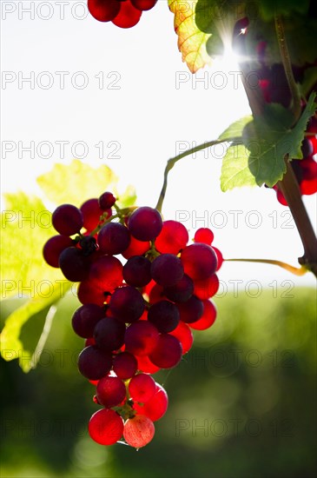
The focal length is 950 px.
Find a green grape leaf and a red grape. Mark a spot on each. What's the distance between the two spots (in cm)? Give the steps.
Green grape leaf: pixel (274, 141), depth ≈ 43.0 cm
Red grape: pixel (106, 427), depth ≈ 42.7 cm
Offset across the image ≈ 14.9 cm
Depth offset = 43.0 - 42.7 = 0.3 cm
Straight-line distance = √(offset across the image² + depth offset²) = √(14.9² + 0.3²) = 14.9 cm
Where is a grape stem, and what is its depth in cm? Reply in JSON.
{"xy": [287, 67], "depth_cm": 41.8}
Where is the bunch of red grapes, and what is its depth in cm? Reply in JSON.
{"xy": [132, 306], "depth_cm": 41.8}
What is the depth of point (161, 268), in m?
0.418
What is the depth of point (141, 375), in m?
0.434
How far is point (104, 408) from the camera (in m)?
0.433
